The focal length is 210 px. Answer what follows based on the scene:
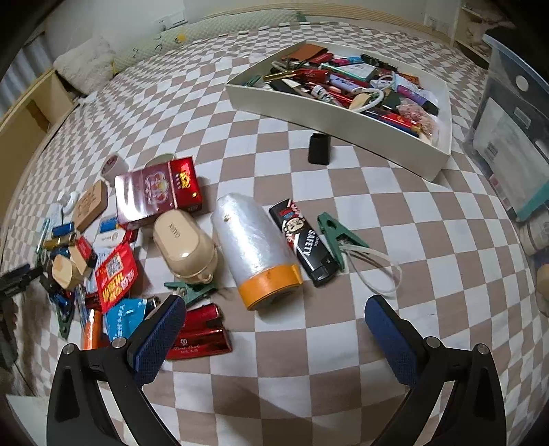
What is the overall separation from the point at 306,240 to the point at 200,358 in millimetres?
134

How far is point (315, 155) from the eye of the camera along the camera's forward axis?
21.6cm

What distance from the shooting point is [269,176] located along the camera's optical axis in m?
0.219

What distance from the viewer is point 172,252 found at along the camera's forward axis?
6.00 inches

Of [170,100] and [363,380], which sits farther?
[170,100]

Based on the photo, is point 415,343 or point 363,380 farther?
point 363,380

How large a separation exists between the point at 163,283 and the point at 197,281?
5.0 cm

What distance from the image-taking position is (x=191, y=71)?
1.197 feet

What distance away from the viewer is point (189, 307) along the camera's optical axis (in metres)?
0.169

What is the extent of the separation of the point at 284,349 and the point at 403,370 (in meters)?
0.101

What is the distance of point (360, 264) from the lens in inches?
6.61

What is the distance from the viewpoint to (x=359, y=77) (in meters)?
0.262

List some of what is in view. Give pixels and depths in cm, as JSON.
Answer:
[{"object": "white container", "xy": [360, 129], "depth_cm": 20.1}, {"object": "plastic-wrapped roll", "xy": [256, 254], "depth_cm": 14.2}]

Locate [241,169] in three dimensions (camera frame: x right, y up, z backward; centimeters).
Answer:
(-4.0, 7.5, -22.8)

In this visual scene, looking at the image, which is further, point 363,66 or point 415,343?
point 363,66

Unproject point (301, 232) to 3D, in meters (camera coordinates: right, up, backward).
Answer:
(0.021, 0.003, -0.175)

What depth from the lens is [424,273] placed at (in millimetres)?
156

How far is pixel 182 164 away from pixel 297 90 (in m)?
0.204
